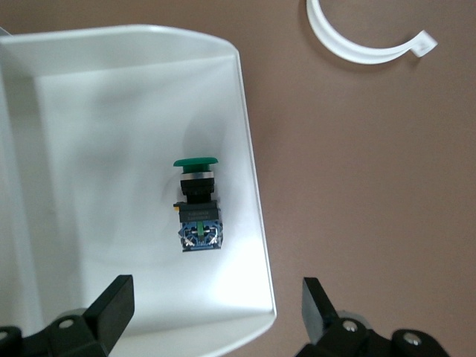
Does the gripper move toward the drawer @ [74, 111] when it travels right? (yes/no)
no
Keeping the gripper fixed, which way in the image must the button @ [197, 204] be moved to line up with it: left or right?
right
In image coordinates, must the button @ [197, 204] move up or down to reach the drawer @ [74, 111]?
up
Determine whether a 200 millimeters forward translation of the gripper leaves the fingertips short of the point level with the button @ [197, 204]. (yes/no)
no
